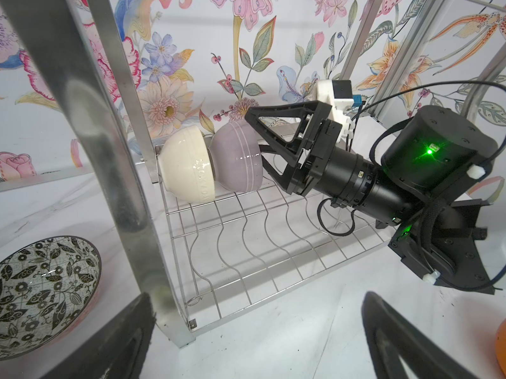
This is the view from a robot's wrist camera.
[INFO] hand lateral shift for the dish rack located at x=115, y=147: left 0.076 m
[INFO] gripper approach distance the dish rack located at x=115, y=147: 0.051 m
[INFO] Aim at the dish rack located at x=115, y=147 image vertical direction: up
